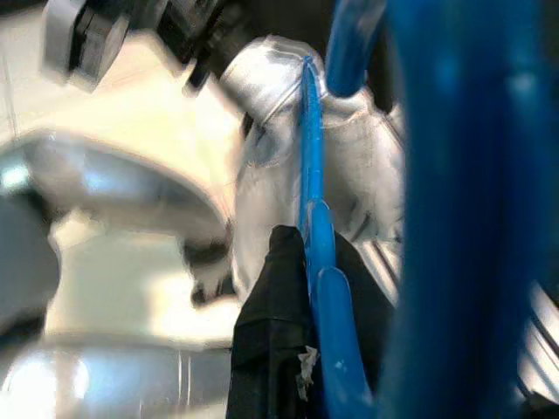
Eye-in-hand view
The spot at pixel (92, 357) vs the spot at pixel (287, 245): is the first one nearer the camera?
no
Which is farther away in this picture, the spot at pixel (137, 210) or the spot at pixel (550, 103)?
the spot at pixel (137, 210)
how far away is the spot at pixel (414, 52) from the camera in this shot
about 6.7 cm
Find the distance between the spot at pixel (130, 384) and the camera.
about 29.0 cm
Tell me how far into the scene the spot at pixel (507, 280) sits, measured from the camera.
about 6.6 cm
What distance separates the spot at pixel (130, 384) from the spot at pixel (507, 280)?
about 31.0 cm
